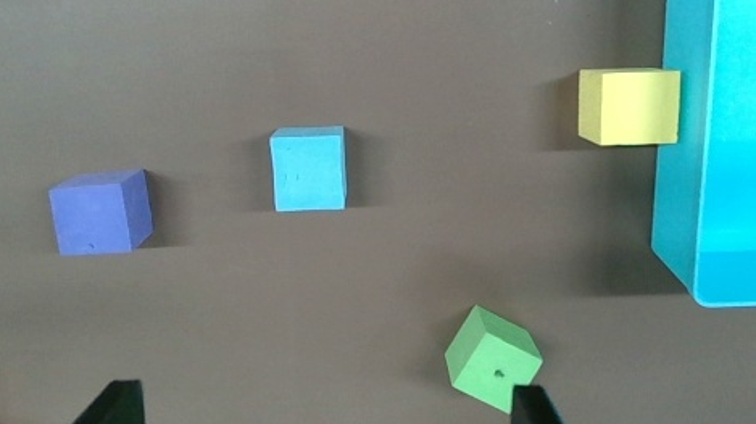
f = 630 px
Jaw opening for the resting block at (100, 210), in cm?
8.0cm

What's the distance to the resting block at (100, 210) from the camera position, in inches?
20.5in

